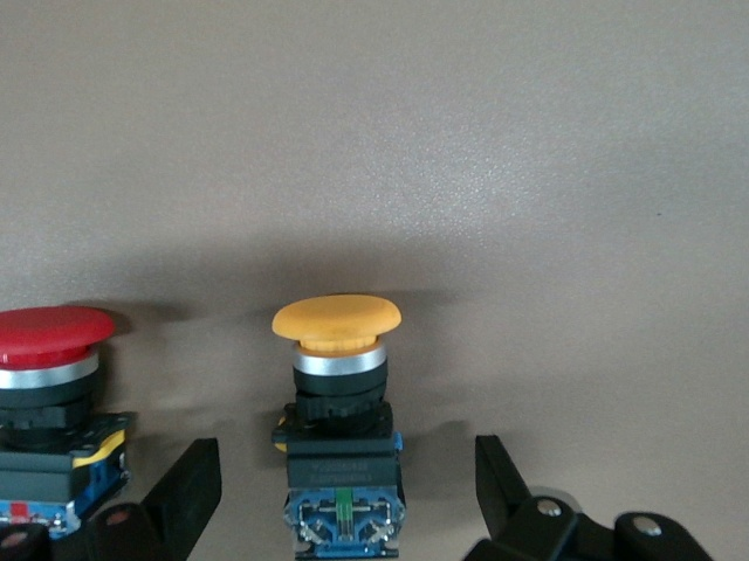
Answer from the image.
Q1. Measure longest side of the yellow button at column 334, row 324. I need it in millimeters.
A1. 39 millimeters

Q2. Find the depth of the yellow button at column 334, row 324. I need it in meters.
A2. 0.138 meters

